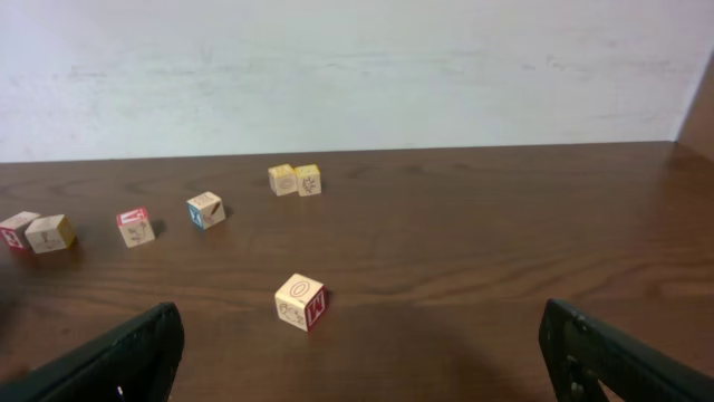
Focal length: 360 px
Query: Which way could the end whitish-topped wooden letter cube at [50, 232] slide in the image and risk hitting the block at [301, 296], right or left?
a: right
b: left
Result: a
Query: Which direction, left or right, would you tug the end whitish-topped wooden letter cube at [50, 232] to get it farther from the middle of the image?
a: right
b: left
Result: b
